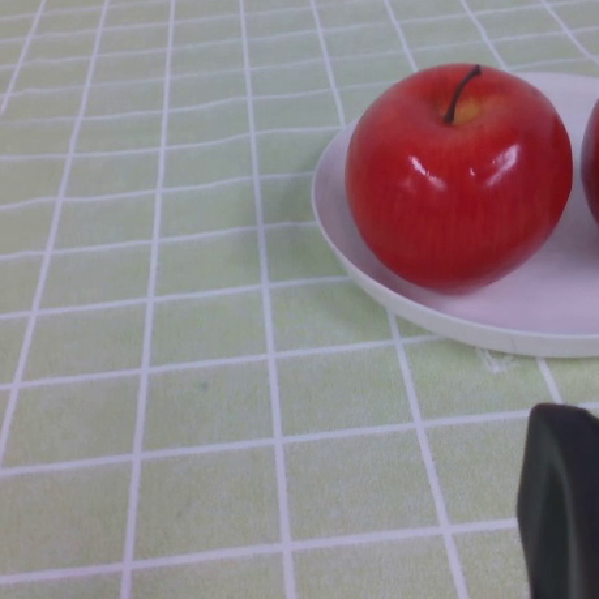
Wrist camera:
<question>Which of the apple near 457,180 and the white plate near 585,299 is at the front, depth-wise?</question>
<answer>apple</answer>
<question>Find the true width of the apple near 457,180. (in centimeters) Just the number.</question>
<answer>8.0</answer>
